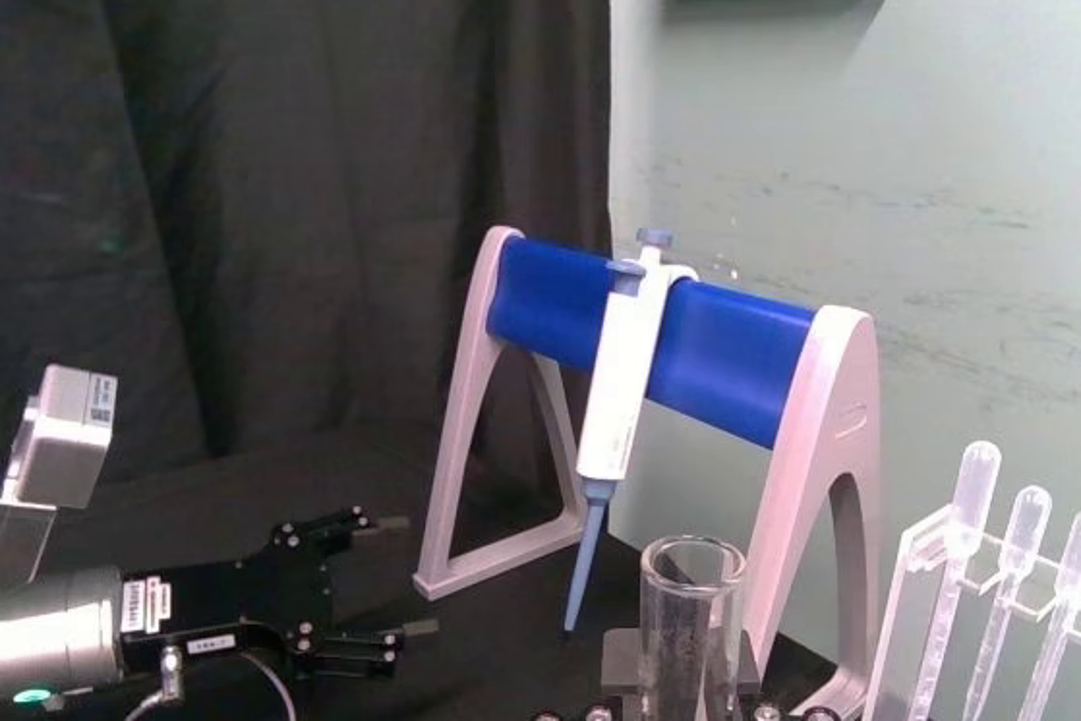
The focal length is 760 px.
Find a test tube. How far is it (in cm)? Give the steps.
Position in the image: (689, 573)
Opposite edges: (641, 671), (737, 673)
Span in pixels = √((737 - 641)² + (673 - 671)²) = 96 px
Physical span ≈ 1.7 cm
Depth = focal length × physical span / span in pixels = 760 × 1.7 / 96 = 13.5 cm
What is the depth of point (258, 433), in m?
0.805
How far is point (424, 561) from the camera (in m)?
0.592
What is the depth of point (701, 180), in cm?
87.1
